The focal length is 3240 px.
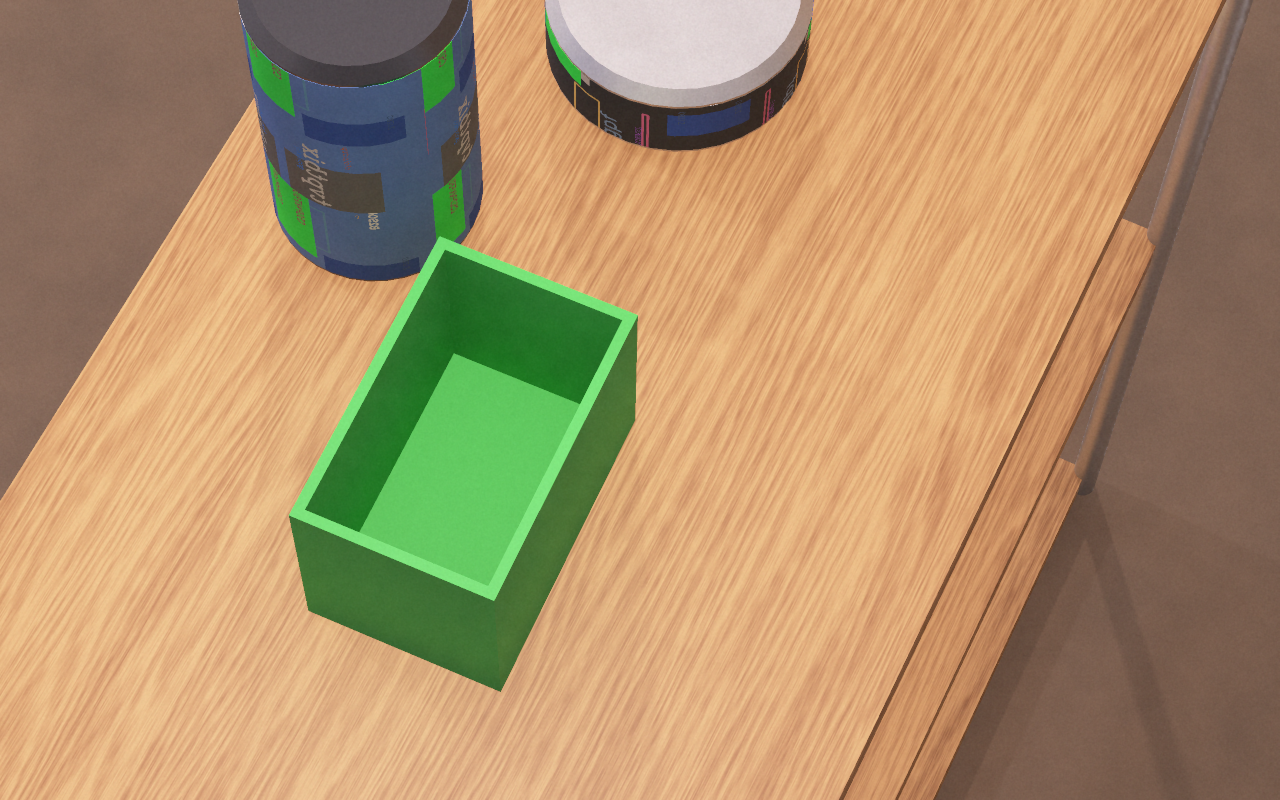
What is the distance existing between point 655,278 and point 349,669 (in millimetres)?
159

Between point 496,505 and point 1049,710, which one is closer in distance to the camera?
point 496,505

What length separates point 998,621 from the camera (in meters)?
1.43

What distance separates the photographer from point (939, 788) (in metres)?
1.40

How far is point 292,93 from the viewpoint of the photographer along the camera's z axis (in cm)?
91.6

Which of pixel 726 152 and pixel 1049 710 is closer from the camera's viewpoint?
pixel 726 152

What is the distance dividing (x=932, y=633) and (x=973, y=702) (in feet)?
0.74

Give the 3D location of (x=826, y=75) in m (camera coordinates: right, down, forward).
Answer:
(0.060, -0.105, 1.046)

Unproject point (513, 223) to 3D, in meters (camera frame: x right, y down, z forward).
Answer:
(-0.040, -0.056, 1.020)

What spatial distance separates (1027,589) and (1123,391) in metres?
0.11

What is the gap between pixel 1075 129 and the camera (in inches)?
40.87

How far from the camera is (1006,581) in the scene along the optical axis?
1.44 metres

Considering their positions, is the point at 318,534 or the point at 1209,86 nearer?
the point at 318,534

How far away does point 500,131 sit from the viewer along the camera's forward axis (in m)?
1.03

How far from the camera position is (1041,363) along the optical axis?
1.00 m

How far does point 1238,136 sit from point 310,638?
2.433ft

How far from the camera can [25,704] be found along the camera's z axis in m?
0.95

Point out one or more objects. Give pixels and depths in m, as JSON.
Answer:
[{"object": "can", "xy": [367, 127], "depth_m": 0.924}]
